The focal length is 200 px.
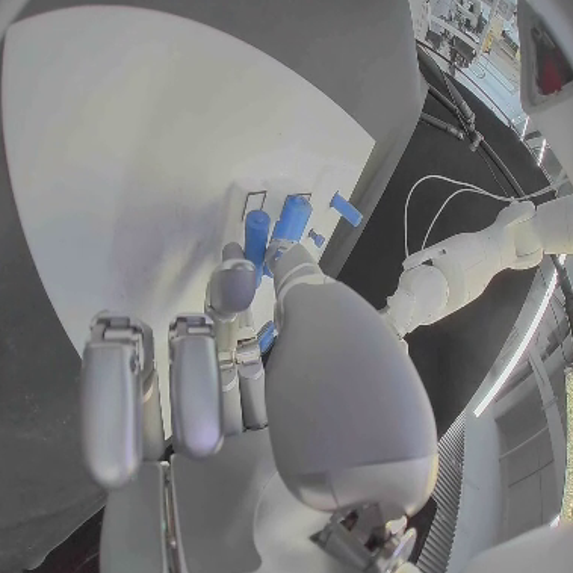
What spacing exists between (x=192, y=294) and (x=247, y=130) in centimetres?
10.2

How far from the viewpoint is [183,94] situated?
0.067 m

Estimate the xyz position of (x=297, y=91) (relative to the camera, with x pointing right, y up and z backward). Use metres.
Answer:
(0.008, 0.107, -0.117)

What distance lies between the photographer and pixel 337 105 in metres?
0.161

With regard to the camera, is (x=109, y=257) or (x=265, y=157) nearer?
(x=109, y=257)

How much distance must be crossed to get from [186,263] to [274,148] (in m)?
0.089

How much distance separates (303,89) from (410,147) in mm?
683

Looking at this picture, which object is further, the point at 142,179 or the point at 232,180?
the point at 232,180

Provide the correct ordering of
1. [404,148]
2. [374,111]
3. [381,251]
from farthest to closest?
[381,251], [404,148], [374,111]

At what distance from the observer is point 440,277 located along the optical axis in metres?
0.312

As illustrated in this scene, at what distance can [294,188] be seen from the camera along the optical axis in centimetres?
18.4

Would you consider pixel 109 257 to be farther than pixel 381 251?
No

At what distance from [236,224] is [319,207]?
143 millimetres

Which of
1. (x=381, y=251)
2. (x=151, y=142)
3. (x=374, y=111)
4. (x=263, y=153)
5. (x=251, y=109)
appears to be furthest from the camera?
(x=381, y=251)

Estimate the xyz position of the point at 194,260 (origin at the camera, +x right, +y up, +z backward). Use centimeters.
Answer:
(-6.3, 1.5, -13.1)

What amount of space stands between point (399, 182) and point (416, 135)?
0.151 metres

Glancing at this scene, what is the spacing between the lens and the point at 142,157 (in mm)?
68

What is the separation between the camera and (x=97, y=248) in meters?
0.068

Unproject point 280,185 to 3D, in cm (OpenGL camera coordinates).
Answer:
(-0.5, 6.8, -16.4)

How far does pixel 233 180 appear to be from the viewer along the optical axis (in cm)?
12.2

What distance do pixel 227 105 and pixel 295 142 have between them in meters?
0.072

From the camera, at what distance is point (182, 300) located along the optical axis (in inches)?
5.56

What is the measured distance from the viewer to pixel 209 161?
9.9cm
